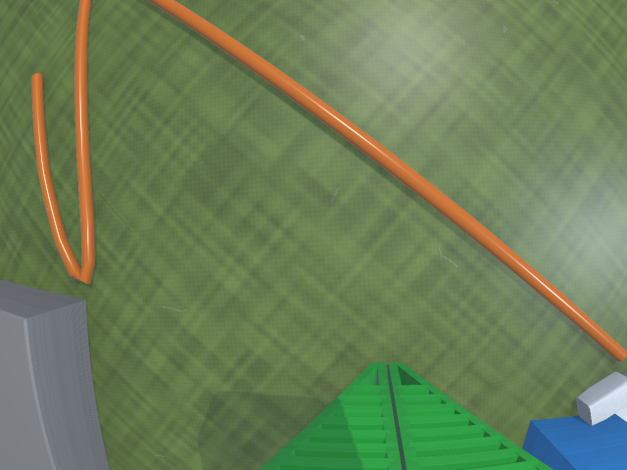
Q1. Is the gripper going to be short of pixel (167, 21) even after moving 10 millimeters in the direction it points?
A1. yes

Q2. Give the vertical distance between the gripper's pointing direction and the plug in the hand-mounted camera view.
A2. 12 millimeters down

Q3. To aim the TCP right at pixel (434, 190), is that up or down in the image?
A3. up

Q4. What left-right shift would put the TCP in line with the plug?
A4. 80 millimeters right

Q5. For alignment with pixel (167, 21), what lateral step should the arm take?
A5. 75 millimeters left

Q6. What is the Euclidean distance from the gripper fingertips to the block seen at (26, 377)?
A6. ~112 millimeters

